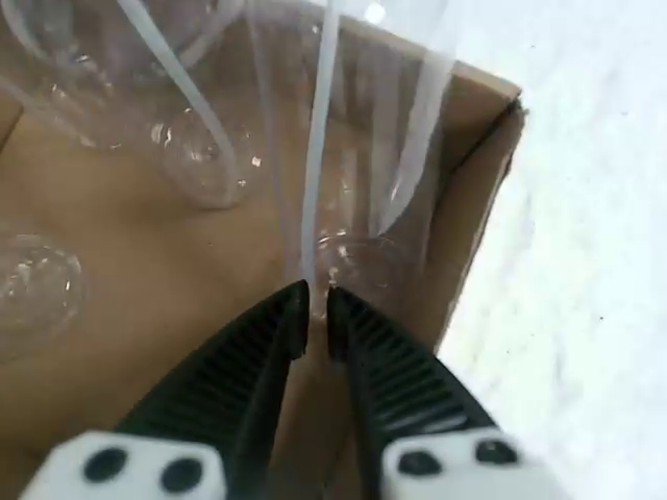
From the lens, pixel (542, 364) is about 17 centimetres away.
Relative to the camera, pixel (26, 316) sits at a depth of 17 centimetres.
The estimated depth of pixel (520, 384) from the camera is 16 centimetres.
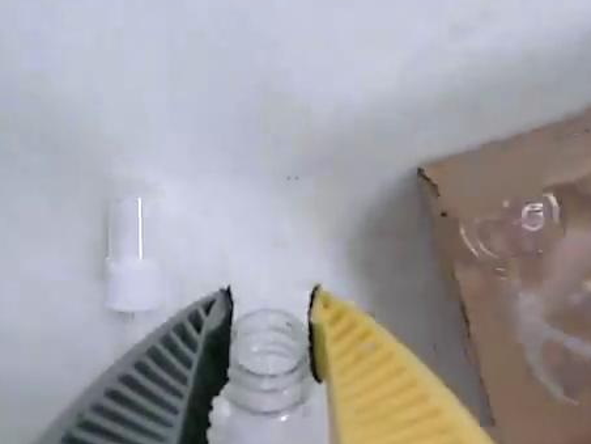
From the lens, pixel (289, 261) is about 20 centimetres away.
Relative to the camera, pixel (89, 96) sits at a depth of 18 centimetres.
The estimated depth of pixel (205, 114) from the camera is 19 centimetres.
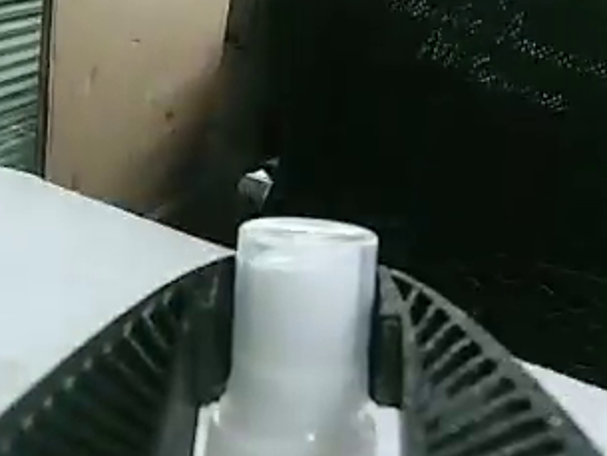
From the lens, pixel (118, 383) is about 11 centimetres away.
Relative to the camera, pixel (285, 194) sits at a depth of 75 centimetres.
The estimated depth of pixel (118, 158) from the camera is 135 centimetres.
